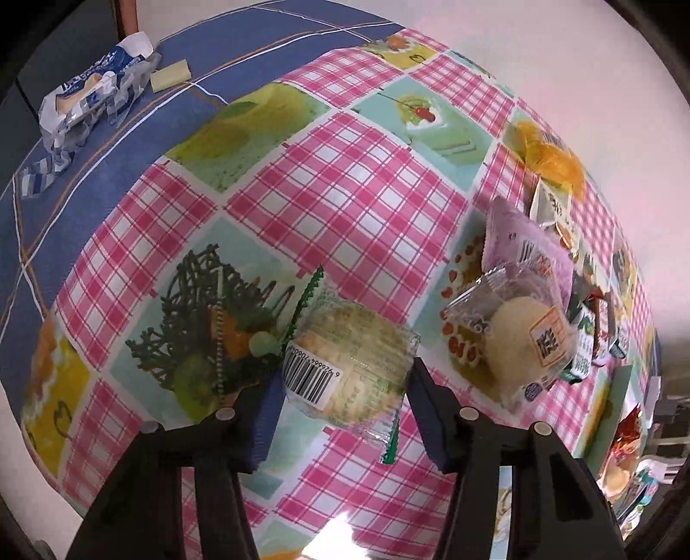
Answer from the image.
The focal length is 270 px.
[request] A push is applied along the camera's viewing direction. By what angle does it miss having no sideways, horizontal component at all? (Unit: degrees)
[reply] 20 deg
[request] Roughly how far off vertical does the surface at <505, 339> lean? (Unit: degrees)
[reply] 19 deg
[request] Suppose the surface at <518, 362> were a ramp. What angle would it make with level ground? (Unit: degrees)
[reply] 59 deg
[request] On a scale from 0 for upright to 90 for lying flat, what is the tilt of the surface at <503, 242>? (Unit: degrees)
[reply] 53 deg
